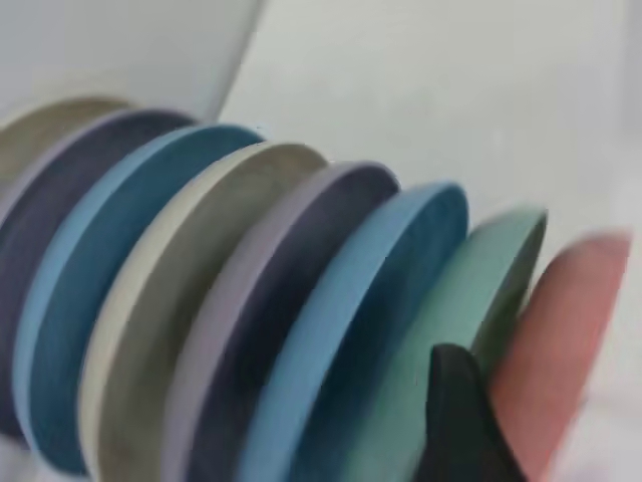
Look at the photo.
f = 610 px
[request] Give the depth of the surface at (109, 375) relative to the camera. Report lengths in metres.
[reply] 0.210
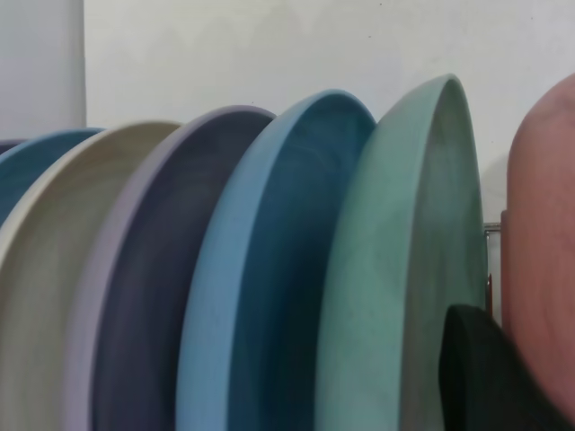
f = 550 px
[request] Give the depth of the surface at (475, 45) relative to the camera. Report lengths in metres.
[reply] 0.301
